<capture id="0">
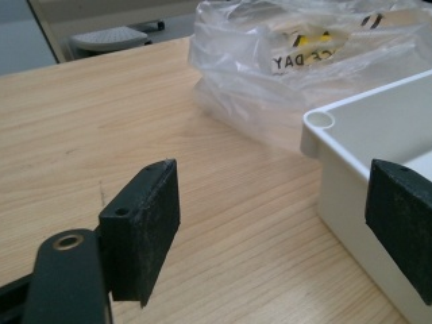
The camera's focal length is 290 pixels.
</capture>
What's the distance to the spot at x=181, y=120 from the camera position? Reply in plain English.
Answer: I'd estimate 31.6 centimetres.
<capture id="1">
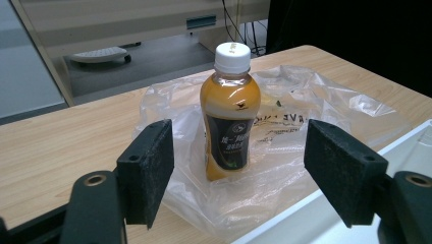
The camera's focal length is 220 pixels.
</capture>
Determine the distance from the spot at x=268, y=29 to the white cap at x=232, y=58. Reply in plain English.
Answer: Estimated: 144.2 centimetres.
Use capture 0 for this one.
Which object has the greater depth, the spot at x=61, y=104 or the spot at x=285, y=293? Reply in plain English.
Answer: I think the spot at x=61, y=104.
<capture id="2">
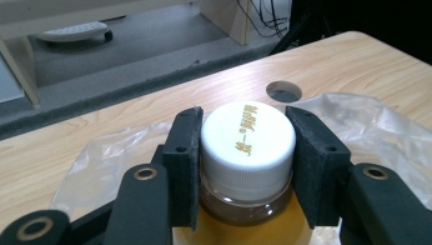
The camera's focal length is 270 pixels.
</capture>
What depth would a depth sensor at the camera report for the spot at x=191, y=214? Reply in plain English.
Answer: The depth is 7.6 centimetres.
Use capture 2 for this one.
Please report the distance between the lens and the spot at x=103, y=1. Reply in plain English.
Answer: Around 114.5 centimetres.
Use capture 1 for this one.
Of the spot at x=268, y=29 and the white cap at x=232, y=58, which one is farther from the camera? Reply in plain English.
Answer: It's the spot at x=268, y=29.
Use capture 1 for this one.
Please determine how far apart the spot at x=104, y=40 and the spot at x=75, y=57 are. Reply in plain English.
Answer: Looks like 52.8 centimetres.
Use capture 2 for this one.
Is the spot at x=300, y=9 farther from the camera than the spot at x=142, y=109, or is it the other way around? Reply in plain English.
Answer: Farther: the spot at x=300, y=9
